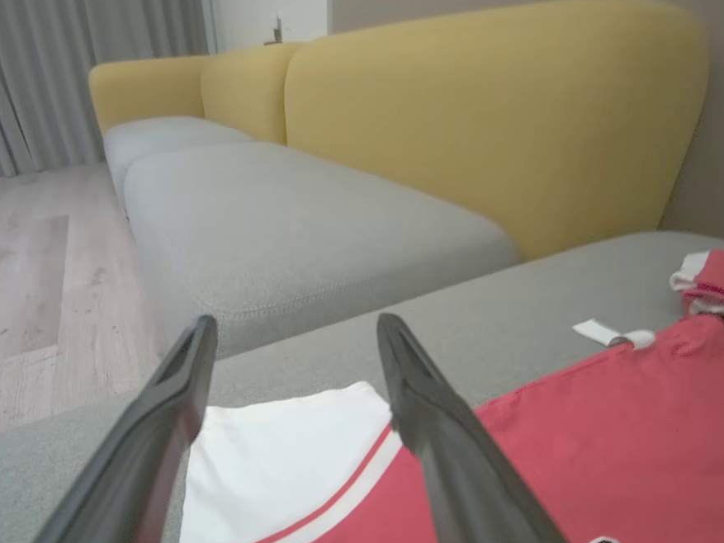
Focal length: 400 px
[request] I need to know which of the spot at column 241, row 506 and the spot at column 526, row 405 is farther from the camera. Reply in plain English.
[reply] Given the spot at column 241, row 506 and the spot at column 526, row 405, the farther one from the lens is the spot at column 526, row 405.
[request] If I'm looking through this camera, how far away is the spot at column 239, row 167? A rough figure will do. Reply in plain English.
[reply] The spot at column 239, row 167 appears at a camera distance of 994 mm.
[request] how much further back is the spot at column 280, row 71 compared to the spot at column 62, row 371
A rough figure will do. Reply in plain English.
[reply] From the camera, the spot at column 280, row 71 is more distant than the spot at column 62, row 371 by 648 mm.
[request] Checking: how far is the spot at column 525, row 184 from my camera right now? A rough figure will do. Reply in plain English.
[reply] The depth of the spot at column 525, row 184 is 743 mm.
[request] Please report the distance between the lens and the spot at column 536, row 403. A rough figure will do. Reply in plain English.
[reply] The estimated depth of the spot at column 536, row 403 from the camera is 283 mm.
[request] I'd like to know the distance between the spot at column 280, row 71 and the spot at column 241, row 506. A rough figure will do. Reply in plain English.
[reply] The segment joining the spot at column 280, row 71 and the spot at column 241, row 506 has a length of 1543 mm.
